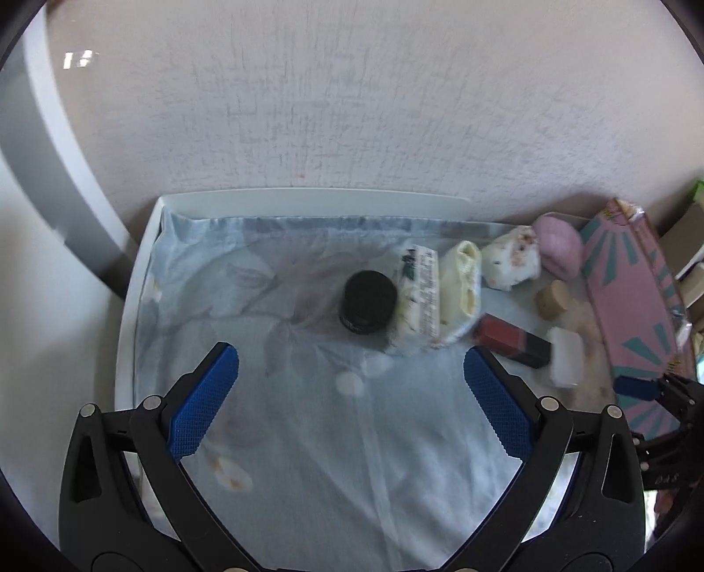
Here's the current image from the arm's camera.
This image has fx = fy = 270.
How distant is the black round jar @ <368, 302> from pixel <412, 491>, in m?
=> 0.147
Pixel <136, 254> and the textured wall @ <352, 110>: distance, in m?
=> 0.222
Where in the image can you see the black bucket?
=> can't see any black bucket
